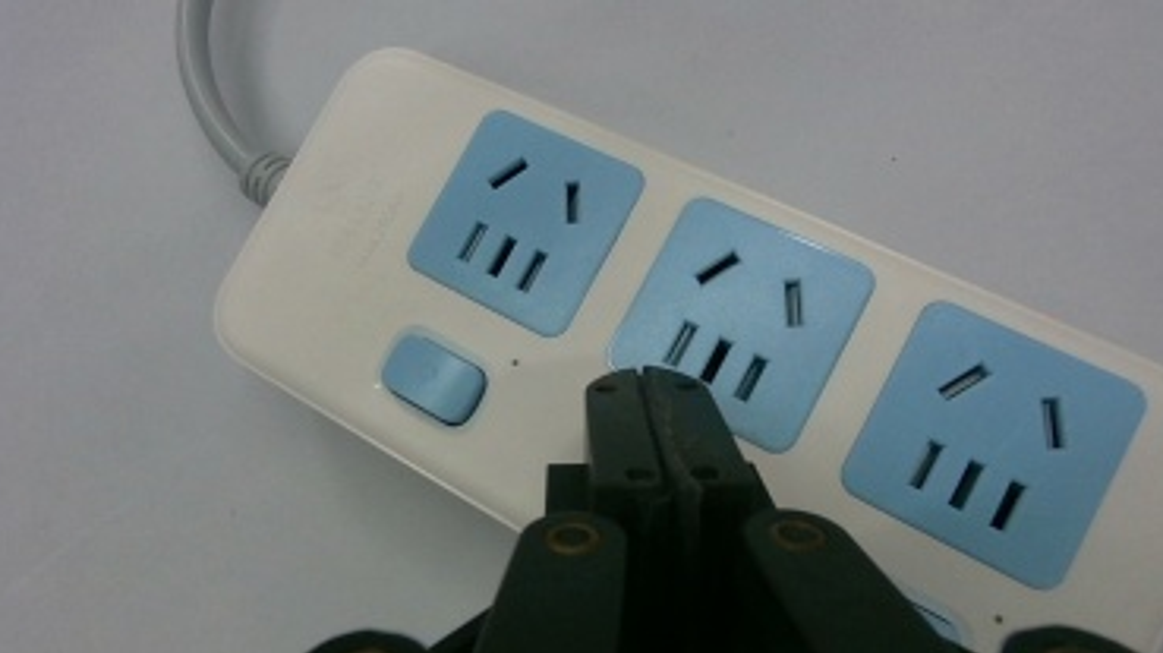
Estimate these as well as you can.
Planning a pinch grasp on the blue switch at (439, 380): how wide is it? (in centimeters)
1.1 cm
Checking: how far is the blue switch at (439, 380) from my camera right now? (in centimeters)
11.9 cm
